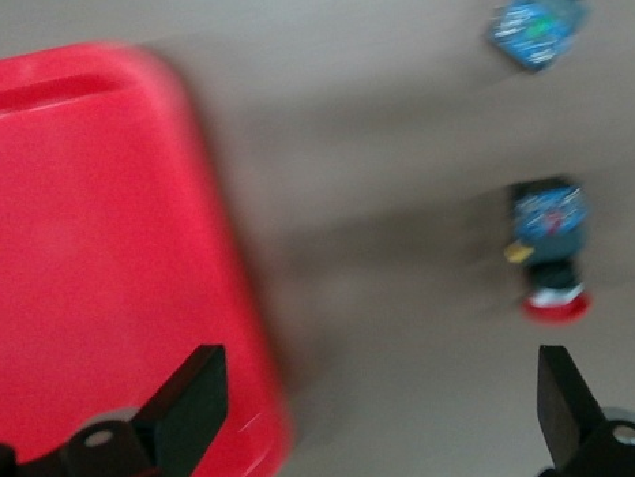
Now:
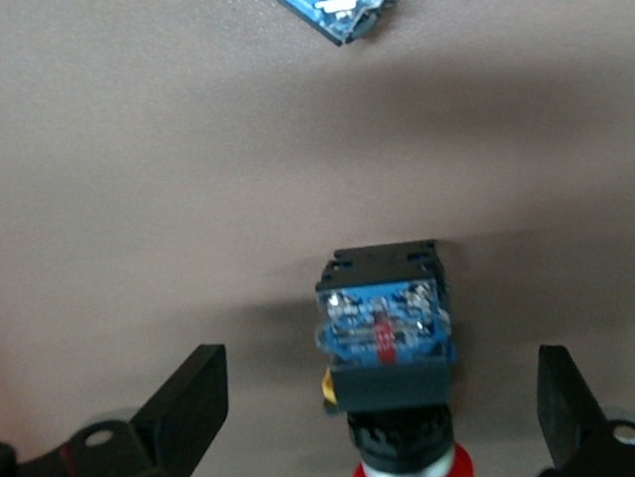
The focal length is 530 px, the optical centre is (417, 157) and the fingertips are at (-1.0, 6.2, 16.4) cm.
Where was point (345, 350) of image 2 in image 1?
[530, 231]
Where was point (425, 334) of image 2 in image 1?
[571, 219]
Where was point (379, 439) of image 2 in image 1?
[545, 277]
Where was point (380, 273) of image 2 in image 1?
[552, 187]
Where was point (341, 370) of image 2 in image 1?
[526, 241]
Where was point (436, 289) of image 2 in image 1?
[578, 194]
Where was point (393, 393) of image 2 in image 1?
[554, 251]
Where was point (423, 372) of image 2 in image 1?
[569, 240]
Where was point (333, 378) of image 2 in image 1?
[521, 246]
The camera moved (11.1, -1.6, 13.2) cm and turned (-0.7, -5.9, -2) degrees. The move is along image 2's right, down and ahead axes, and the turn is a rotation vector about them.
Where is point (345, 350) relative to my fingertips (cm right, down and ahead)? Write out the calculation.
In image 1: (530, 231)
Lens distortion: small
With the camera's turn undone = (530, 231) rotated by (0.7, 5.9, 2) degrees = (586, 231)
Parallax in x = 586 - 345 = 241 px
Pixels from centre = 586 - 417 = 169 px
Depth = (focal length * move right - pixels from centre * move ahead) / parallax = (530 * 11.1 - 169 * 13.2) / 241 = (5883 - 2230.8) / 241 = 3652.2 / 241 = 15.2 cm
Right of the camera = (x - centre x) * depth / focal length = (345 - 417) * 15.2 / 530 = -2.1 cm
Down from the camera = (y - centre y) * depth / focal length = (350 - 157) * 15.2 / 530 = 5.5 cm
Offset = (right, down, depth) - fingertips = (-2.1, 5.5, 15.2) - (-1.0, 6.2, 16.4) = (-1.1, -0.7, -1.2) cm
Would the fingertips close on that exact spot? yes
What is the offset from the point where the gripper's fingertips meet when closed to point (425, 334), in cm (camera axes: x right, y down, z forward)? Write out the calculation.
In image 1: (571, 219)
Lens distortion: small
With the camera's turn undone = (571, 219) rotated by (0.7, 5.9, 2) degrees = (630, 221)
Parallax in x = 630 - 425 = 205 px
Pixels from centre = 630 - 417 = 213 px
Depth = (focal length * move right - pixels from centre * move ahead) / parallax = (530 * 11.1 - 213 * 13.2) / 205 = (5883 - 2811.6) / 205 = 3071.4 / 205 = 15.0 cm
Right of the camera = (x - centre x) * depth / focal length = (425 - 417) * 15.0 / 530 = 0.2 cm
Down from the camera = (y - centre y) * depth / focal length = (334 - 157) * 15.0 / 530 = 5.0 cm
Offset = (right, down, depth) - fingertips = (0.2, 5.0, 15.0) - (-1.0, 6.2, 16.4) = (1.2, -1.2, -1.4) cm
Would the fingertips close on that exact spot? maybe
